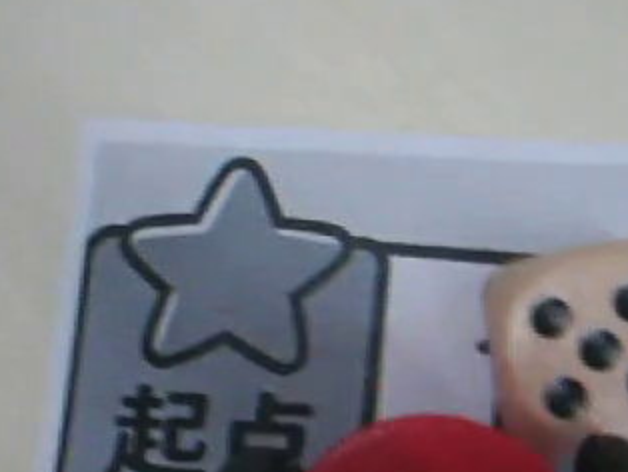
estimated depth of the spot at (507, 93):
17.1 cm
3D distance between the spot at (507, 93) and the spot at (201, 199):
5.7 cm
camera depth of the spot at (159, 185):
17.8 cm
the spot at (321, 239) range from camera:
17.2 cm
